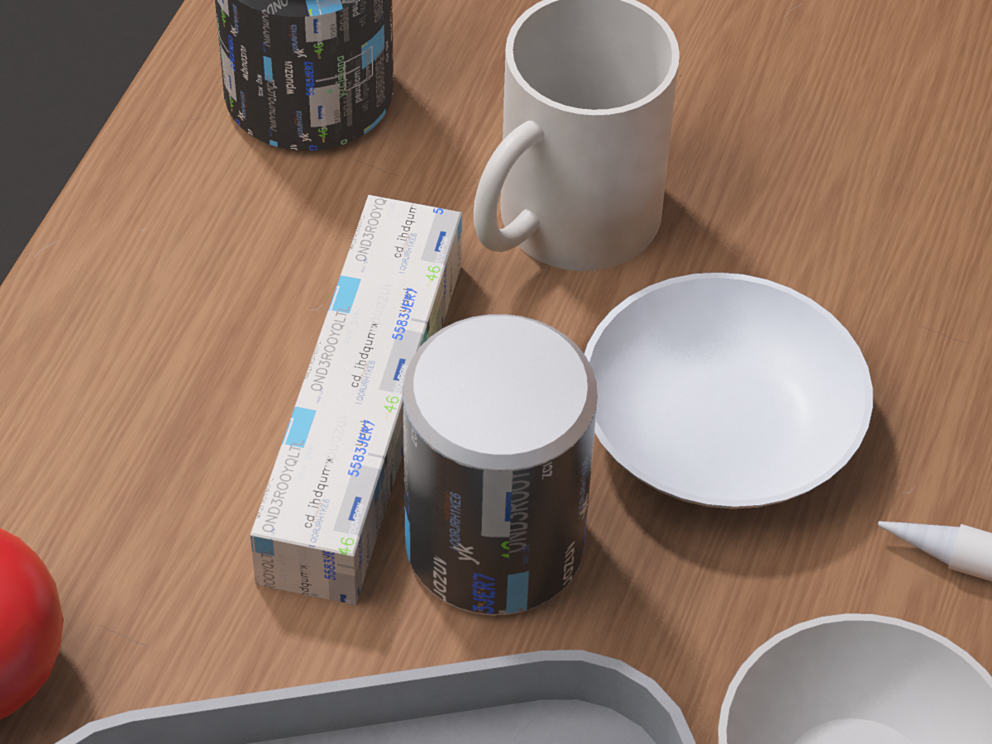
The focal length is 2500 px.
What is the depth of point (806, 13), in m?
1.229
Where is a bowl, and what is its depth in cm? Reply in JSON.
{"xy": [728, 390], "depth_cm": 108.1}
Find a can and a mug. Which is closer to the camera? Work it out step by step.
Can: pixel (498, 462), depth ≈ 92.8 cm
Mug: pixel (577, 157), depth ≈ 106.6 cm
Comparison: 92.8 < 106.6
Closer to the camera: can
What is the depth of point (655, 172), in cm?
109.6
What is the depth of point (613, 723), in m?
0.982
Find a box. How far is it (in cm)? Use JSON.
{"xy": [355, 403], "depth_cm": 103.1}
